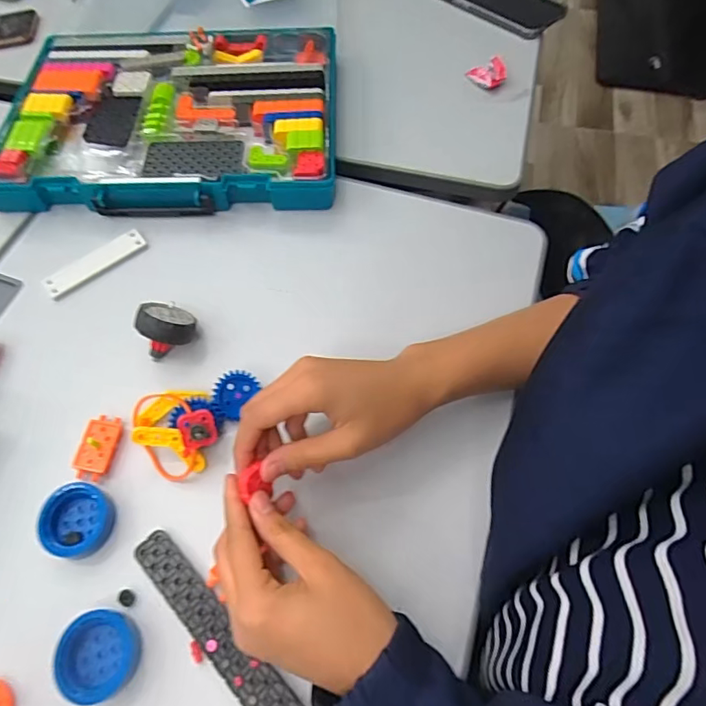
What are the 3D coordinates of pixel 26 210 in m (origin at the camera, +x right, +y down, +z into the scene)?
(-0.342, -0.148, 0.492)

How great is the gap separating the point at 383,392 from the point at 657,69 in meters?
1.629

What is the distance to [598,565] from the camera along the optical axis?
9.19 inches

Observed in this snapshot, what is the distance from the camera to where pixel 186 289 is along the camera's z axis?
45.2 cm

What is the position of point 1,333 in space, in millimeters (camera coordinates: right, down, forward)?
(-315, -17, 428)

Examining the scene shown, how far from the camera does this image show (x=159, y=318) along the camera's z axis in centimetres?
40.0

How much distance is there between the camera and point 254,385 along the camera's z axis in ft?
1.334

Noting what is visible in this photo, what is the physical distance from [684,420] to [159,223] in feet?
1.483

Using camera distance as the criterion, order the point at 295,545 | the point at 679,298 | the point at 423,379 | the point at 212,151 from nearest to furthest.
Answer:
the point at 679,298, the point at 295,545, the point at 423,379, the point at 212,151

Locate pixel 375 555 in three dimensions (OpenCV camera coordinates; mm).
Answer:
(13, 137, 372)

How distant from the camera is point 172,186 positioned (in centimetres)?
46.7

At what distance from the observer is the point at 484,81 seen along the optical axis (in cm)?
58.5

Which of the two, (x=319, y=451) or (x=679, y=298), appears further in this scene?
(x=319, y=451)

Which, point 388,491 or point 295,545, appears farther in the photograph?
point 388,491

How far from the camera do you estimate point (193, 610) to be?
1.128ft

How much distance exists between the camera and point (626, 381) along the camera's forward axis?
0.693ft

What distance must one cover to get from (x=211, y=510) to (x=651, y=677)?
27.3 cm

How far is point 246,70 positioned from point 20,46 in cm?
37.1

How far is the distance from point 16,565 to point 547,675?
14.11 inches

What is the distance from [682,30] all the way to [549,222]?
1191 mm

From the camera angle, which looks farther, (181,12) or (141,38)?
(181,12)

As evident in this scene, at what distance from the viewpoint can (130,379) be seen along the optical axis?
0.430 meters

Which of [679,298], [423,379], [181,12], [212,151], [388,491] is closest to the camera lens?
[679,298]
